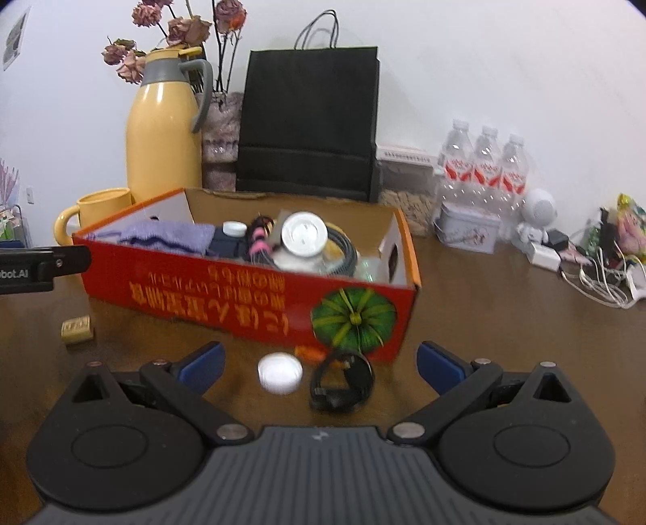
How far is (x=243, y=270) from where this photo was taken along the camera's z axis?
0.657ft

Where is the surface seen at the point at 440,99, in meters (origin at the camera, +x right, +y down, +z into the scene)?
(0.238, -0.342, 0.500)

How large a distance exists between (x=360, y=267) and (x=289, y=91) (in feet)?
1.310

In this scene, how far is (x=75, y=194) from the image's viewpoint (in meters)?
0.836

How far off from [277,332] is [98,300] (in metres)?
0.205

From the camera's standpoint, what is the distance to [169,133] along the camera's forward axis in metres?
0.394

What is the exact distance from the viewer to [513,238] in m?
0.544

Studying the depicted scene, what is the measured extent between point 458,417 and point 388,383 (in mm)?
149

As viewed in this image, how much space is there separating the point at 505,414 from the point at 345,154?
0.490 meters

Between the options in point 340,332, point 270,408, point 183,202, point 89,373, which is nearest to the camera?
point 89,373

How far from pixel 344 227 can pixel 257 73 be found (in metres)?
0.349

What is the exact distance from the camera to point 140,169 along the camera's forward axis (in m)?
0.400

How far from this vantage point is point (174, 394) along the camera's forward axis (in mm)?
68

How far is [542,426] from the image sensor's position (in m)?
0.047

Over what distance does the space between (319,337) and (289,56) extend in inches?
19.55

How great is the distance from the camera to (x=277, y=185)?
0.542 m

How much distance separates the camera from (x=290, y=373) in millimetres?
192

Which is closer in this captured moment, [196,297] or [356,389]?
[356,389]

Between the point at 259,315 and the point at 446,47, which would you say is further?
the point at 446,47

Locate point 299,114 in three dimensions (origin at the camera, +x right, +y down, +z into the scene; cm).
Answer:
(-4.0, -27.5, 48.3)

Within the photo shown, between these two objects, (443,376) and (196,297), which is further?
(196,297)

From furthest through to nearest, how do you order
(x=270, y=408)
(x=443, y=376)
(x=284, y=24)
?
(x=284, y=24) → (x=270, y=408) → (x=443, y=376)

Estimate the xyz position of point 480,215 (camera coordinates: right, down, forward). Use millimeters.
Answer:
(271, -94, 459)
